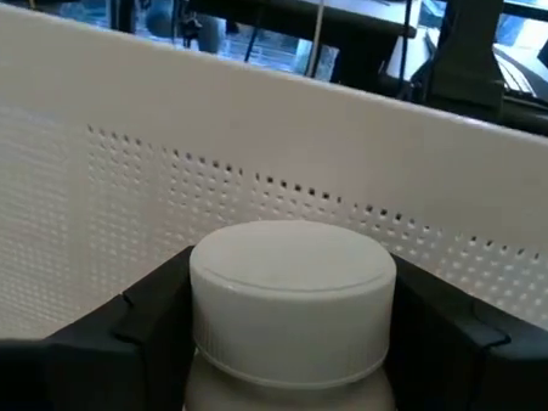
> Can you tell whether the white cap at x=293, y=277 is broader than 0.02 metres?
yep
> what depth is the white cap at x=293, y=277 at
7.9 centimetres
